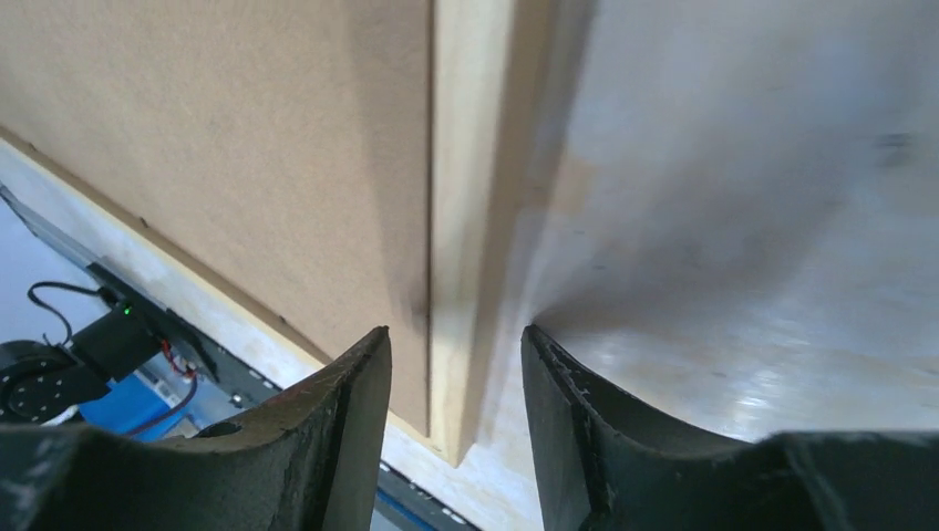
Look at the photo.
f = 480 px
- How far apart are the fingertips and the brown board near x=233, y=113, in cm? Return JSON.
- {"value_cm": 11.4}
